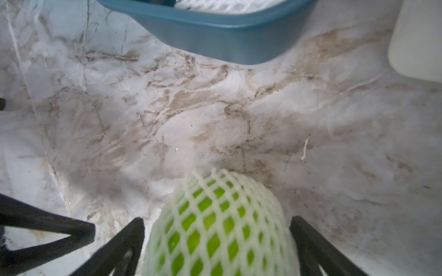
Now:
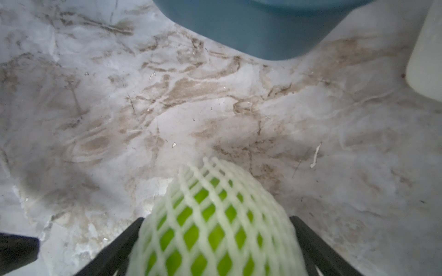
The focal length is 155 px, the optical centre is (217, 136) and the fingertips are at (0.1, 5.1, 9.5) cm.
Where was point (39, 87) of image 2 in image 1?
[74, 112]
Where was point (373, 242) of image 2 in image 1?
[374, 232]
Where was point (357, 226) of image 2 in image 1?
[355, 215]
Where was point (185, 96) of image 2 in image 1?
[183, 106]
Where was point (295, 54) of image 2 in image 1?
[274, 55]
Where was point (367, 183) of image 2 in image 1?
[361, 171]
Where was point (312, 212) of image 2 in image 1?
[306, 203]
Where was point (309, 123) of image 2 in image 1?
[295, 117]
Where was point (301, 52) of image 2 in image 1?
[280, 52]
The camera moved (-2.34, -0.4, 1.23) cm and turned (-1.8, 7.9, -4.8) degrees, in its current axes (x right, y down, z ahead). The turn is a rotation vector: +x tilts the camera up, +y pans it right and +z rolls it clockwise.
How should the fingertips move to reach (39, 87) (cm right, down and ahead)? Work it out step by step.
Same point in image 1: (74, 112)
Lens distortion: small
With the camera's turn undone = (74, 112) rotated by (1.8, -7.9, 4.8) degrees = (30, 88)
Shift in x = 30 − 39 = -9 px, too small to triangulate
Depth ≈ 14.8 cm
Right of the camera ≈ -17.1 cm
Down from the camera ≈ -4.4 cm
From the fingertips = (right, down, depth) − fingertips = (-17.1, -4.4, 14.8) − (0.1, 5.1, 9.5) = (-17.2, -9.5, 5.3) cm
Between the fingers? no
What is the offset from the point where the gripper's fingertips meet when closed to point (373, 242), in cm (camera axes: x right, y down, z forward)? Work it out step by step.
Same point in image 1: (374, 232)
Lens distortion: small
With the camera's turn undone = (374, 232) rotated by (1.8, -7.9, 4.8) degrees = (327, 226)
Shift in x = 327 − 373 = -46 px
Pixels from centre = 327 − 217 = 110 px
Depth = (focal length × move right − pixels from centre × move ahead) / shift = (155 × (-2.34) − 110 × 1.23) / (-46) = (-362.7 − 135.3) / (-46) = -498 / (-46) = 10.8 cm
Right of the camera ≈ 10.9 cm
Down from the camera ≈ 6.9 cm
From the fingertips = (right, down, depth) − fingertips = (10.9, 6.9, 10.8) − (0.1, 5.1, 9.5) = (10.8, 1.8, 1.3) cm
Between the fingers? no
